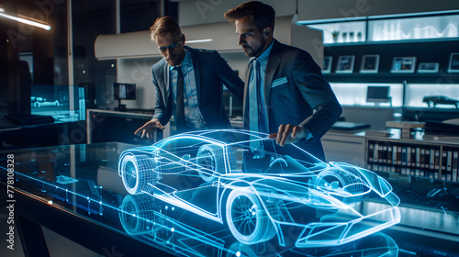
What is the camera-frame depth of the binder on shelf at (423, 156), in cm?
353.9
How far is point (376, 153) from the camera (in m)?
3.72
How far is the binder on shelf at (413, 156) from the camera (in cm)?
359.0
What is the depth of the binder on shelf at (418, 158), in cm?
356.1
